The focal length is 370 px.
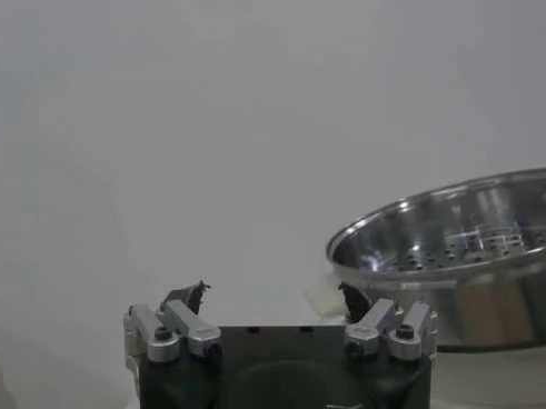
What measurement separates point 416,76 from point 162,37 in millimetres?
460

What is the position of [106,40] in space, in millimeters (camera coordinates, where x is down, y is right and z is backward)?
(-279, -285, -606)

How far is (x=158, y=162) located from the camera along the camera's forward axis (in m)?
0.645

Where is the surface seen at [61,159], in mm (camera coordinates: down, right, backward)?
(-79, -372, -622)

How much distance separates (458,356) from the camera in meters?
0.301

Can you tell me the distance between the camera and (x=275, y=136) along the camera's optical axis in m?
0.665

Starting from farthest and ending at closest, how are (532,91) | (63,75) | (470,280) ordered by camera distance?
(532,91) > (63,75) > (470,280)

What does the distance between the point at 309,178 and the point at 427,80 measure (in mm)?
282

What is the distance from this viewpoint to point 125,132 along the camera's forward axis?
2.068 ft

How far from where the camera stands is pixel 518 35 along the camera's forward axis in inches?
27.53

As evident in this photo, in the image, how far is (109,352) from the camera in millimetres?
684

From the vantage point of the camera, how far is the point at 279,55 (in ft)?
2.124

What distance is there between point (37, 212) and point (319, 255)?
0.523 metres

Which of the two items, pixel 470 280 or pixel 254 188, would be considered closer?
pixel 470 280

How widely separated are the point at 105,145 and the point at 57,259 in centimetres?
22.8

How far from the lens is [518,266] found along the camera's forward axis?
10.79 inches

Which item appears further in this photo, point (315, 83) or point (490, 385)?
point (315, 83)

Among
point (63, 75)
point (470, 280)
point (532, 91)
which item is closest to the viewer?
point (470, 280)

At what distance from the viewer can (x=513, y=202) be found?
47.3 centimetres

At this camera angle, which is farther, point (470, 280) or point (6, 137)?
point (6, 137)

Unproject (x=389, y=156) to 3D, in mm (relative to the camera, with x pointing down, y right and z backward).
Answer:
(-90, 218, -697)

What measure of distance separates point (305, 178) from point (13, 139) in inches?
20.37

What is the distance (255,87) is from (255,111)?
0.042m
